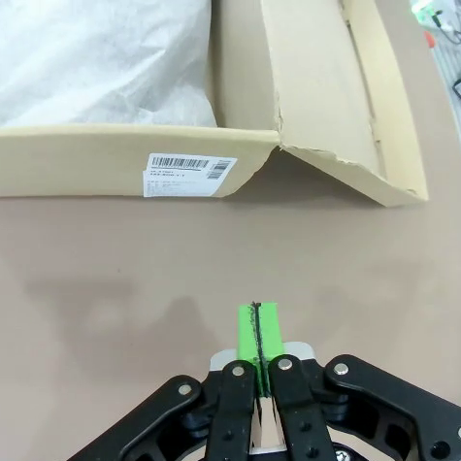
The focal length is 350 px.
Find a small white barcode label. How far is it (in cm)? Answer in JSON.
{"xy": [189, 175], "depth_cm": 21.6}
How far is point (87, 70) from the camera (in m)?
0.195
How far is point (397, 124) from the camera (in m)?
0.319
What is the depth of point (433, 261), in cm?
33.8
